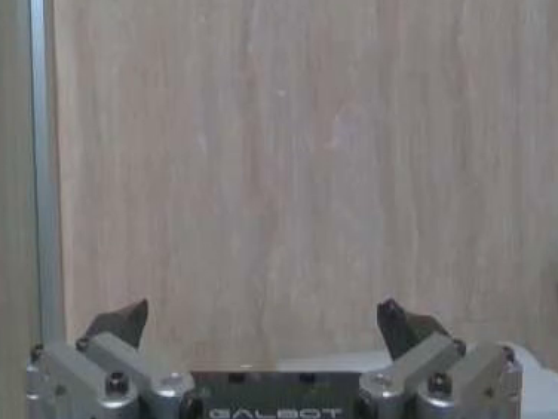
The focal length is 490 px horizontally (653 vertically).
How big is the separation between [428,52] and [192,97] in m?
0.456

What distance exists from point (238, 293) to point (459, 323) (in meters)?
0.424

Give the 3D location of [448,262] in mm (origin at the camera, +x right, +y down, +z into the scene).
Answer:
(324, 74, 957)

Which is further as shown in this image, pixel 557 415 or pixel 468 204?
pixel 468 204

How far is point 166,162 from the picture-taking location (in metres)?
0.899

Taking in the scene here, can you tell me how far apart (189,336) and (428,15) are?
0.647m

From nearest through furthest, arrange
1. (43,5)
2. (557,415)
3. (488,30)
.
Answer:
(557,415) < (43,5) < (488,30)

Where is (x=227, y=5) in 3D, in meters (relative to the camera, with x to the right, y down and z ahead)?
(-0.099, -0.292, 0.899)

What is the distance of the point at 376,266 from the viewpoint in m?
0.943

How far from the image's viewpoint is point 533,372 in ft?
2.448

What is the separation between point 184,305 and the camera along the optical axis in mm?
912

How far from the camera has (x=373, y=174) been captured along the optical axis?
932 mm

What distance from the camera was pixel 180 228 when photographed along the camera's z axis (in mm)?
905

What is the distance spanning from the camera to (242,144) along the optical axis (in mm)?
906

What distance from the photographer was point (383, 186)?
93.5 centimetres

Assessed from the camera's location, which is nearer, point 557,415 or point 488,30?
point 557,415

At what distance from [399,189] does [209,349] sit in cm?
42.7

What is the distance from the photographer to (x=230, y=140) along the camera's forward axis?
2.966 ft

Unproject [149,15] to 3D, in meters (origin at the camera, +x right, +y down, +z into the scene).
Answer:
(-0.250, -0.279, 0.895)

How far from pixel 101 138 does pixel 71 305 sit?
24.5 cm

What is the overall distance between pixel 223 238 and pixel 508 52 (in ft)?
2.009

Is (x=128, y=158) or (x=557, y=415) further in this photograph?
(x=128, y=158)

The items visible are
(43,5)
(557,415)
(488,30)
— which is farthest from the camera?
(488,30)
